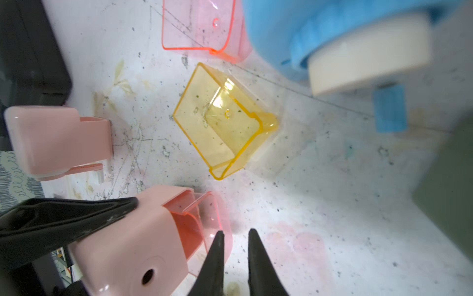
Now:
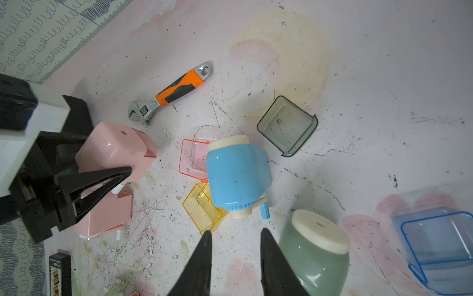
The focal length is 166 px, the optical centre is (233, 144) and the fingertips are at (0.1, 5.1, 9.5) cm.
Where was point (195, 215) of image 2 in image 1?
[202, 145]
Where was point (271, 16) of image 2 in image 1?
out of view
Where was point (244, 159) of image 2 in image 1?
out of view
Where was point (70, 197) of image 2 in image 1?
out of view
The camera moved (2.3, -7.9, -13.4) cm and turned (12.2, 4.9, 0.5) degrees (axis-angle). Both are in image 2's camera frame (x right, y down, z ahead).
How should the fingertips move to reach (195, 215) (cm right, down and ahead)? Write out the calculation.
In image 1: (202, 145)
Lens distortion: small, but non-square pixels can throw off triangulation
Depth by eye ≈ 28.2 cm
Right of the camera ≈ -6.6 cm
Down from the camera ≈ 11.2 cm
Offset = (right, down, depth) - fingertips = (-6.6, 11.2, 28.2) - (0.1, 5.1, 9.5) = (-6.7, 6.1, 18.7) cm
Between the fingers? no
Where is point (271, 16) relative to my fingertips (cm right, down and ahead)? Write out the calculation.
In image 1: out of view, so can't triangulate
Depth by eye ≈ 23.7 cm
Right of the camera ≈ 5.4 cm
Down from the camera ≈ -17.1 cm
Offset = (right, down, depth) - fingertips = (5.4, -17.1, 23.7) - (0.1, 5.1, 9.5) = (5.3, -22.2, 14.2) cm
Between the fingers? no
